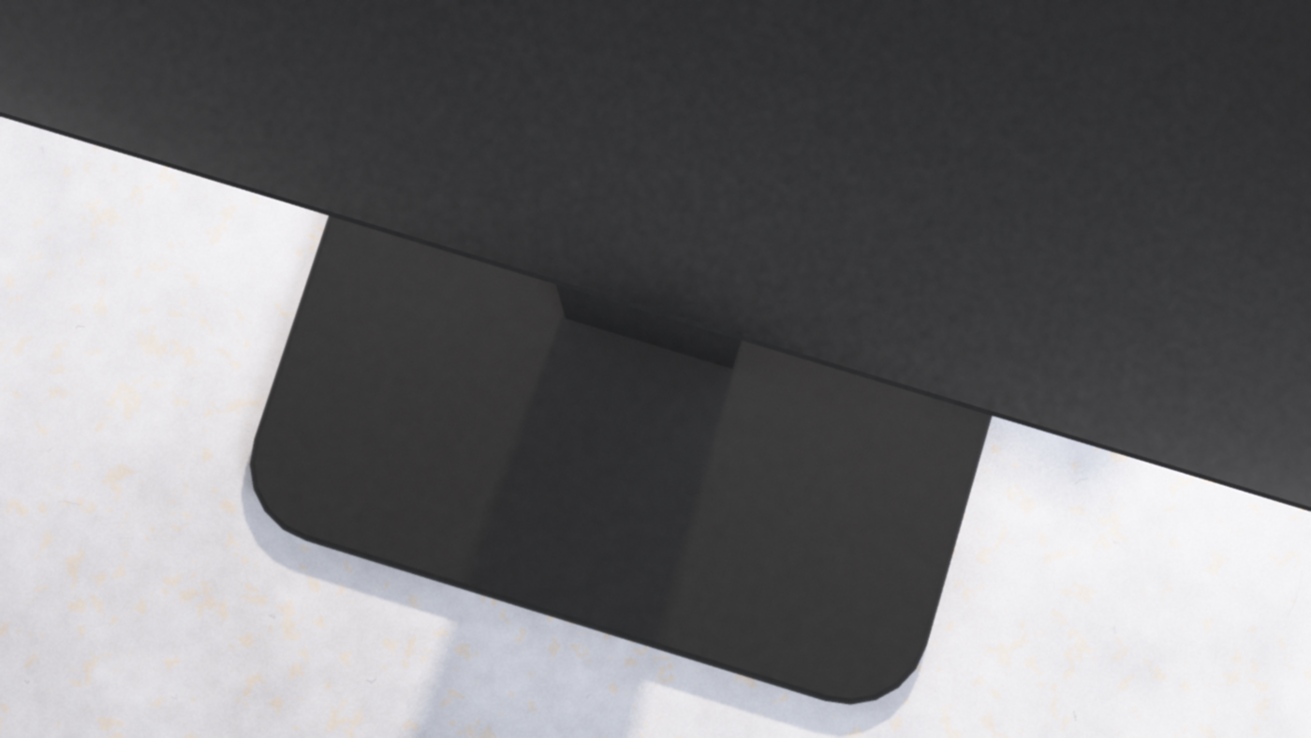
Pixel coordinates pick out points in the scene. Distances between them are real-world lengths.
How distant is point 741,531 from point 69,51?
0.938 ft

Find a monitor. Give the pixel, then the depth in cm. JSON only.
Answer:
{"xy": [748, 208], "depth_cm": 33.5}

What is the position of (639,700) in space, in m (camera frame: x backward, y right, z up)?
(-0.604, -0.005, -0.104)

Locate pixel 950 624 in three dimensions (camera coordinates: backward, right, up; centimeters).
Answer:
(-60.7, 9.3, -8.0)

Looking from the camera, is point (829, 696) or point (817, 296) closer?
point (817, 296)

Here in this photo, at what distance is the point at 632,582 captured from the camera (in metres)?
0.599

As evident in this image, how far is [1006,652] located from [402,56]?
36.4 centimetres

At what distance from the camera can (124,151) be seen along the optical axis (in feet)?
1.591

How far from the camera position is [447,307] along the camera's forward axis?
0.610 meters

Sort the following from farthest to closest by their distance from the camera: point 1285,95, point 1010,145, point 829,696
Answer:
point 829,696, point 1010,145, point 1285,95

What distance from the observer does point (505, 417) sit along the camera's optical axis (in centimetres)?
60.6

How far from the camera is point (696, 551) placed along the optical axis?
600 mm

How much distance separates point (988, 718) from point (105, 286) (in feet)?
1.026

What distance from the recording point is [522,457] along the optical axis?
604 millimetres

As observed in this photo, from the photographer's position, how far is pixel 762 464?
23.77 inches

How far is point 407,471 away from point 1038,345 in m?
0.277

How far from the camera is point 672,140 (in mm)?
305

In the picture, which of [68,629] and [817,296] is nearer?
[817,296]
